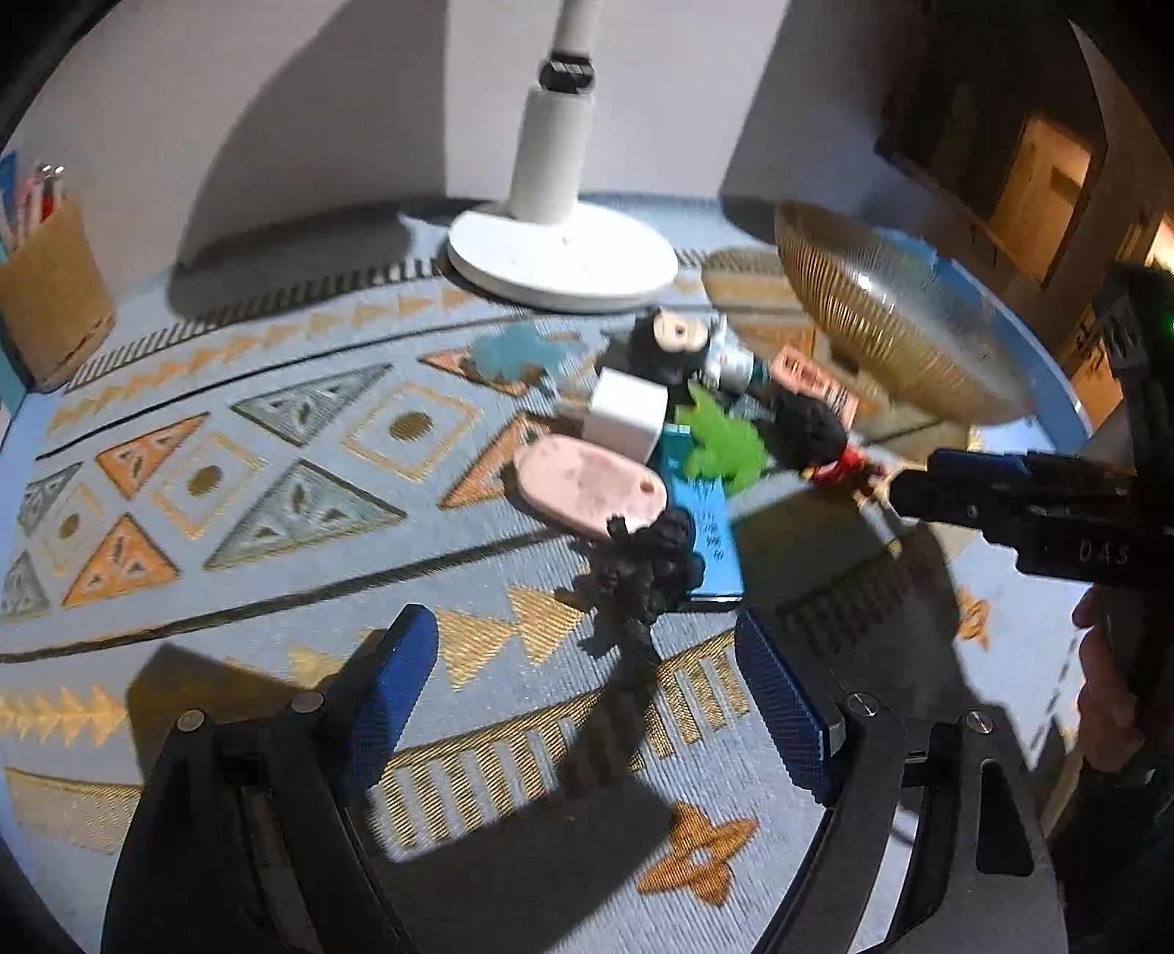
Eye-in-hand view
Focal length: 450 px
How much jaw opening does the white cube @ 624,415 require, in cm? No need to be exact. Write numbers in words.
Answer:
Three centimetres
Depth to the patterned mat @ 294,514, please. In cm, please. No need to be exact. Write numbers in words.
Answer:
Fifteen centimetres
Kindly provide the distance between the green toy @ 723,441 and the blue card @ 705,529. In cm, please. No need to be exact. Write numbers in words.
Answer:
Four centimetres
